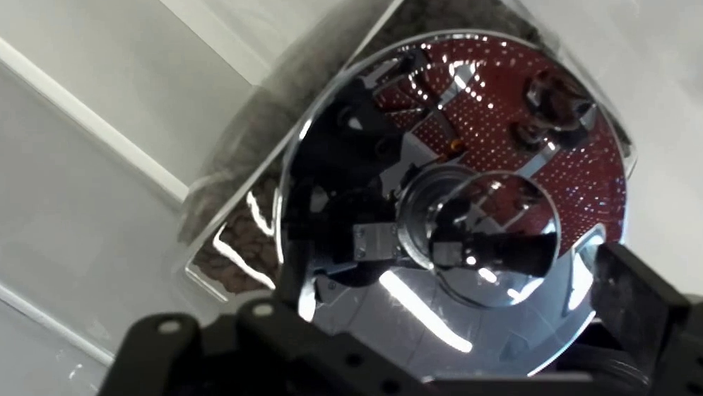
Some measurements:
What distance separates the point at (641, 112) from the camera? 29.3 cm
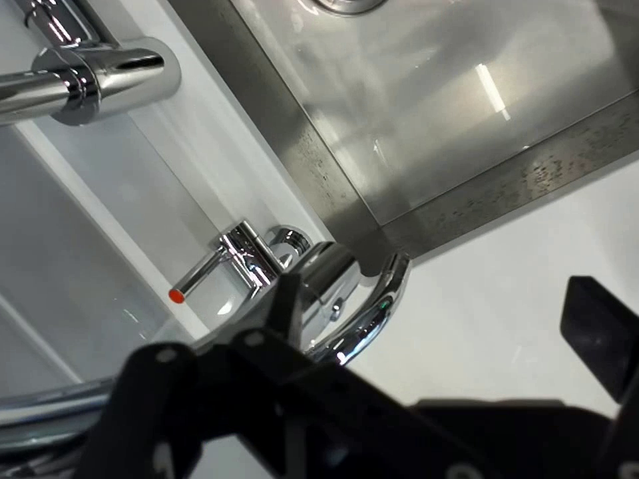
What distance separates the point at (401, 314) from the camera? 48.5 cm
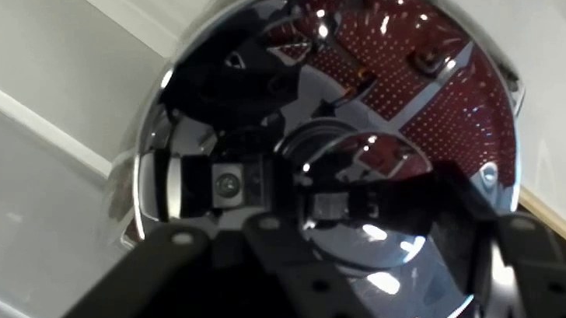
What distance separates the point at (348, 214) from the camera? 17.4 cm
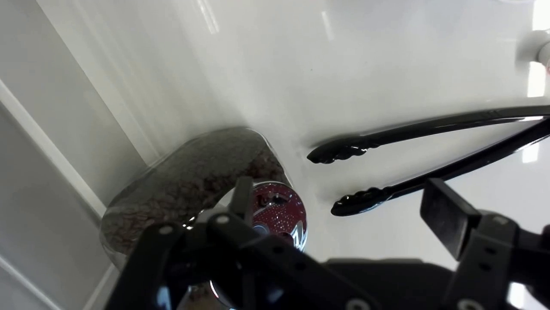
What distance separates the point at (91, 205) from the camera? 36.3 cm
